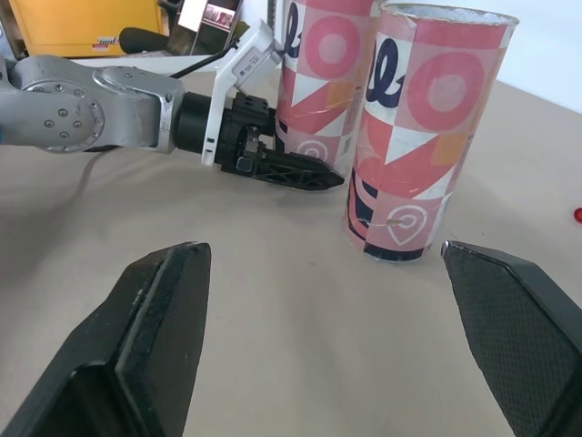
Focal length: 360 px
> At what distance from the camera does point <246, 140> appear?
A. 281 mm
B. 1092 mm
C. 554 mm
A
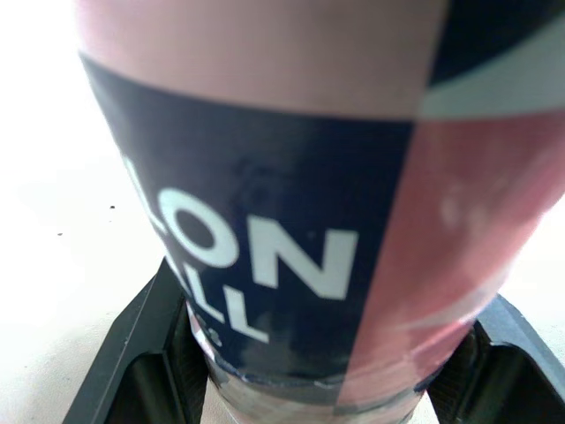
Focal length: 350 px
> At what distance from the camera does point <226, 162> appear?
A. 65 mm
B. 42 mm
B
